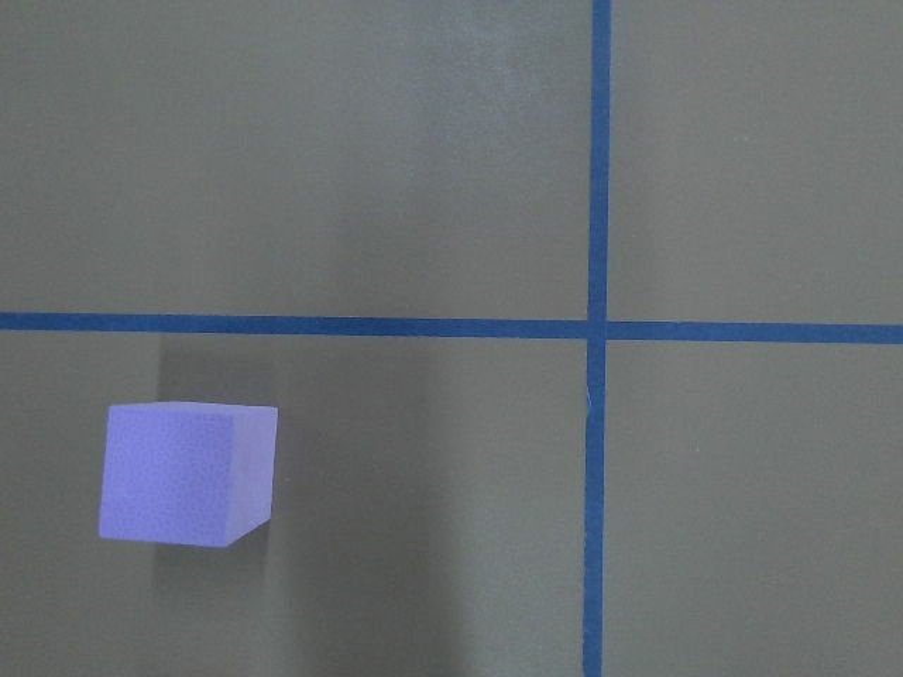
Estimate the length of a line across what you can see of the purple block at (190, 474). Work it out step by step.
True size ≈ 8.1 cm
Edge pixels: (103, 469), (272, 479)
Apparent size = sqrt((272 - 103)^2 + (479 - 469)^2) = 169 px
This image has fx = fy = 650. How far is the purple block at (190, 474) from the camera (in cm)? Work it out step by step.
Distance from the camera = focal length * true size / apparent size = 650 * 8.1 / 169 = 31.2 cm
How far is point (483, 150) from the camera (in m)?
0.357
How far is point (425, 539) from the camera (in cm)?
35.1
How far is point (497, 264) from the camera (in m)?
0.355
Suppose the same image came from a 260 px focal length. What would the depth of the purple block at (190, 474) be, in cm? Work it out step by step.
Distance from the camera = focal length * true size / apparent size = 260 * 8.1 / 169 = 12.5 cm
